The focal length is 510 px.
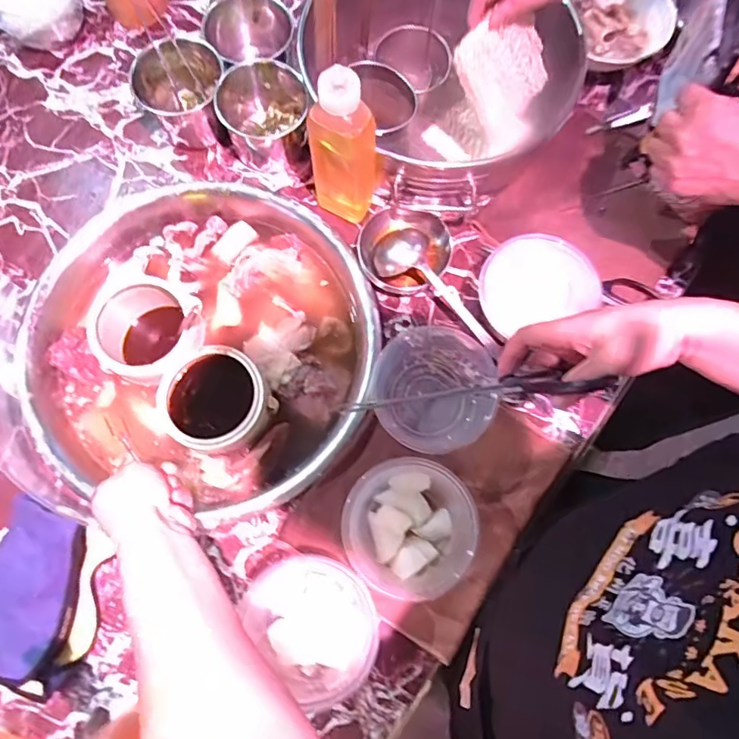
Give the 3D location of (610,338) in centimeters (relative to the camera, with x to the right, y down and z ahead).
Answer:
(18.7, -2.4, 39.6)

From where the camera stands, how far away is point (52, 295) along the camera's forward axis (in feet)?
2.224

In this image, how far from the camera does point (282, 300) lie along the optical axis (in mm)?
702

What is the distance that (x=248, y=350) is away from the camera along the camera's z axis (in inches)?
26.26

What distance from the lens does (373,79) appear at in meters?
0.704

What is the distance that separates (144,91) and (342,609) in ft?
2.259

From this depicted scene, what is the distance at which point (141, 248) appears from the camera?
0.700 meters

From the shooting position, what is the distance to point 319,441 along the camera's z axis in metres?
0.657

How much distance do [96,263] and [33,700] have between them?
515mm

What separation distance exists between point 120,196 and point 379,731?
72.7 cm

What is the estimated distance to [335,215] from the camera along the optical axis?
69.3cm

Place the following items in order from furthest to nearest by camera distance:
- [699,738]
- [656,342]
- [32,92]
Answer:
[32,92], [656,342], [699,738]

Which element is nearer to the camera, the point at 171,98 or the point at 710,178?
the point at 710,178

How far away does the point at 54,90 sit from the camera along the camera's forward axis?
0.751 meters

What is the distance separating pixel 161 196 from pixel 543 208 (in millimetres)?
515

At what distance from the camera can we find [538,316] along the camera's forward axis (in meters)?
0.582

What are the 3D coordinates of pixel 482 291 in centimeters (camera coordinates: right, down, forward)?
(13.0, -8.9, 58.5)

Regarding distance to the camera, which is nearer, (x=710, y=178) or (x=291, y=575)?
(x=710, y=178)

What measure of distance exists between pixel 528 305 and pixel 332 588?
0.387 m

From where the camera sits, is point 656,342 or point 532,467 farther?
point 532,467

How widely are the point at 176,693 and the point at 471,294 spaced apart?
51.9 centimetres

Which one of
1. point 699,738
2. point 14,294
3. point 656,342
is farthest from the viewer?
point 14,294

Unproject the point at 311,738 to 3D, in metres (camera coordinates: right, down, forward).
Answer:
(-0.034, 0.218, 0.301)
